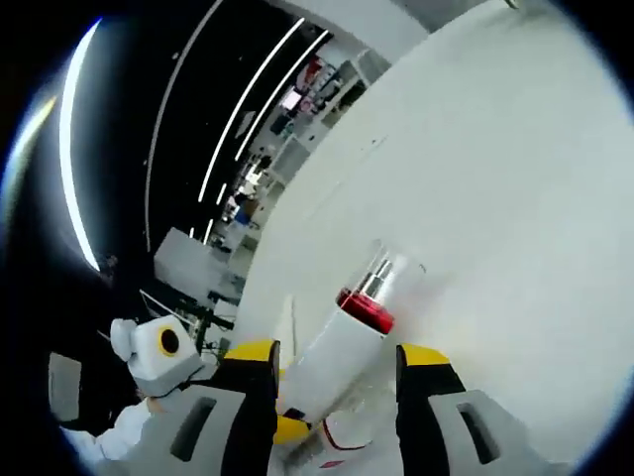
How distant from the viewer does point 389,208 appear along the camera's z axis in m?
0.210

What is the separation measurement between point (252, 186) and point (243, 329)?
553.5 centimetres

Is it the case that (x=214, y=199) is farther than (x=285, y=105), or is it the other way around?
(x=214, y=199)

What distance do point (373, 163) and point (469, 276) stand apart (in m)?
0.239

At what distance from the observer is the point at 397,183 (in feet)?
0.709

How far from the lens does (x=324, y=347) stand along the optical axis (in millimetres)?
114

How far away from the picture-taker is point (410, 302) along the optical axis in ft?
0.447

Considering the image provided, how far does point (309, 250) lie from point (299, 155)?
5.342 feet

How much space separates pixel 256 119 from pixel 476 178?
240.20 inches

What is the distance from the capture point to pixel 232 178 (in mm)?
5163

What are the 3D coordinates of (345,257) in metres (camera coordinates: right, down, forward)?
(0.018, 0.011, 0.243)

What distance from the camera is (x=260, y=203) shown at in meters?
2.625

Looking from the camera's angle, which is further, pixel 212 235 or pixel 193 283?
pixel 212 235

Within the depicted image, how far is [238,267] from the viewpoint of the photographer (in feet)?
12.075

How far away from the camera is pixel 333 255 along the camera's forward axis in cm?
26.9

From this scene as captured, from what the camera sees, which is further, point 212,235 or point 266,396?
point 212,235

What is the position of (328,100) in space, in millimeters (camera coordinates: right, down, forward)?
(-16, -1970, 2310)
